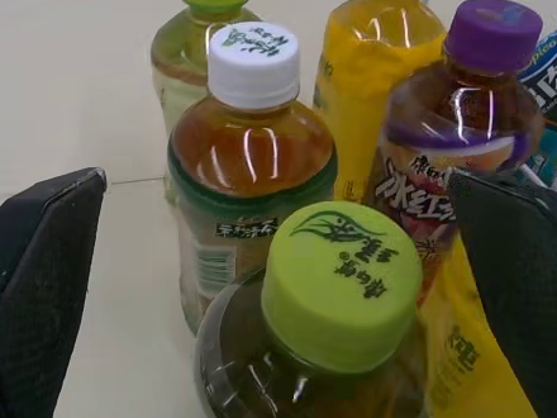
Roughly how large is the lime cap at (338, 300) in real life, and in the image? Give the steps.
True size: about 3.4 cm
Edges: (326, 369), (356, 204)
Size in the image = sqrt((356 - 326)^2 + (369 - 204)^2) = 168 px
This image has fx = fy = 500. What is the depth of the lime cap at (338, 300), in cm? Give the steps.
Depth = focal length * true size / size in the image = 500 * 3.4 / 168 = 10.1 cm
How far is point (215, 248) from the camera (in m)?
0.178
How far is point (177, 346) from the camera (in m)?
0.238
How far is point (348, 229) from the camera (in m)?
0.104
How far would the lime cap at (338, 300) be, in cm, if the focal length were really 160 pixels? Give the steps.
Depth = focal length * true size / size in the image = 160 * 3.4 / 168 = 3.2 cm
